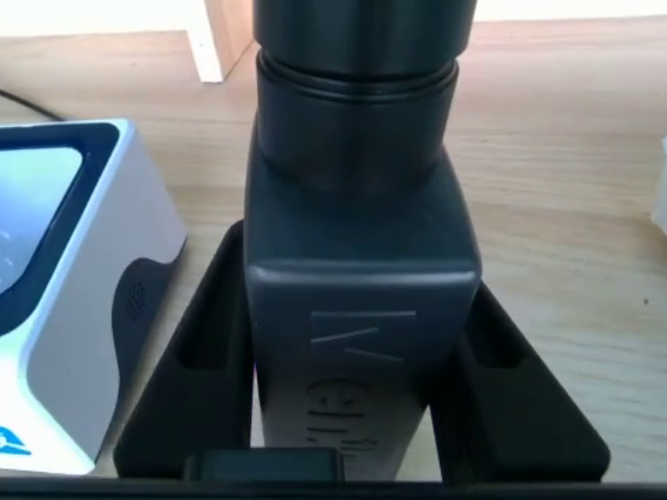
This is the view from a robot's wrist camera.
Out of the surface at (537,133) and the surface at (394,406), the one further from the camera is the surface at (537,133).
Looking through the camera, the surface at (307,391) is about 9.0 cm away.
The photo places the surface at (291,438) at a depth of 10.3 cm.
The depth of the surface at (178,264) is 21.6 cm.
